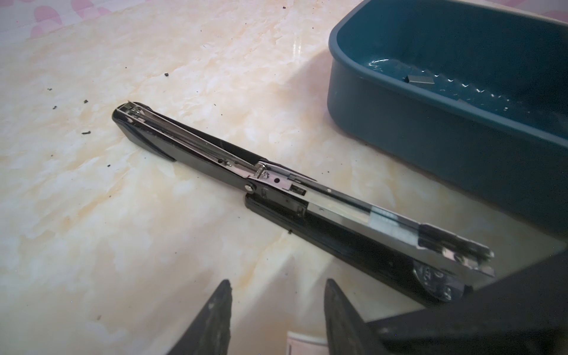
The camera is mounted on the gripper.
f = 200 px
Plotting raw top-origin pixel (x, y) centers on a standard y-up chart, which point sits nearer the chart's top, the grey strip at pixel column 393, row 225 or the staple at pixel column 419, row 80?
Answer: the grey strip
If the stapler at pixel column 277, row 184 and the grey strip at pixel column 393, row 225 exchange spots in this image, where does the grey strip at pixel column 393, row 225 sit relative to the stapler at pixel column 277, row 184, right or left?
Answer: left
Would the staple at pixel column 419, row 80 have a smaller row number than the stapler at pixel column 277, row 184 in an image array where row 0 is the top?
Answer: yes
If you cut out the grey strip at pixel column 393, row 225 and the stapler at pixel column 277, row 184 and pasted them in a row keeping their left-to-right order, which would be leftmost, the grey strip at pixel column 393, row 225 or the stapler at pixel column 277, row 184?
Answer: the stapler
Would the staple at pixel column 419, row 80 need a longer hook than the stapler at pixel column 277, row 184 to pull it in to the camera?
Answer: yes
